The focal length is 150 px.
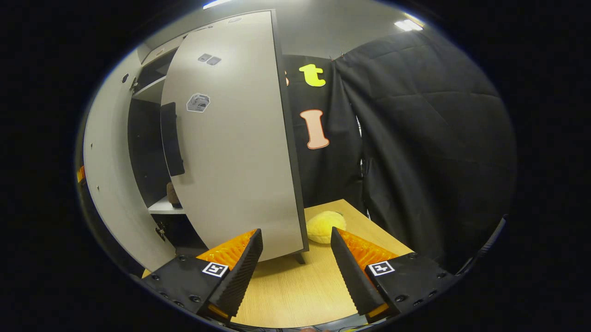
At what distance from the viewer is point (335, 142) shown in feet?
3.202

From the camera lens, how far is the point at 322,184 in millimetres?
1028

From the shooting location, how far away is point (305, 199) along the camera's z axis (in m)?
0.997

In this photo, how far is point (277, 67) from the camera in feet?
0.792

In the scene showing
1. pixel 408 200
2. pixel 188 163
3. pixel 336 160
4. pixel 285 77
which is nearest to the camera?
pixel 188 163

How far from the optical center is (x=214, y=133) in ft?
0.741

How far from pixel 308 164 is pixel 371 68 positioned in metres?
0.859

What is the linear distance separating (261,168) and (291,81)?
0.870 metres

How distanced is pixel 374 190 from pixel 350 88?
2.749ft

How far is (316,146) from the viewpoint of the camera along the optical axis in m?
0.960

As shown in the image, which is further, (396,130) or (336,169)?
(336,169)

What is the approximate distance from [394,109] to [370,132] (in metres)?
0.248

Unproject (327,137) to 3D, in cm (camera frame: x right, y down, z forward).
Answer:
(21.7, -25.1, 97.4)

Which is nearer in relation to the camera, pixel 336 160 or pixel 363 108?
pixel 363 108

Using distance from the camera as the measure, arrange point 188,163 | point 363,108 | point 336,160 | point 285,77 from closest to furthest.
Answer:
point 188,163, point 285,77, point 363,108, point 336,160

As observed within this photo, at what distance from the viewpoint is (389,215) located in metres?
0.770

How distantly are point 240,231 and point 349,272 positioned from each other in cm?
28.0

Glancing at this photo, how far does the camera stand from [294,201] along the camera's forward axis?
336 mm

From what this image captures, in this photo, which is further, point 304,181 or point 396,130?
point 304,181

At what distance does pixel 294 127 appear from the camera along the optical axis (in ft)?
2.912

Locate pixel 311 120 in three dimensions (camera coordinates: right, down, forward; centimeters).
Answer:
(10.5, -36.5, 92.0)

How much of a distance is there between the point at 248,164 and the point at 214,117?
12.0 centimetres

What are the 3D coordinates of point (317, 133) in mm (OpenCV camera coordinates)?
(146, -271, 948)
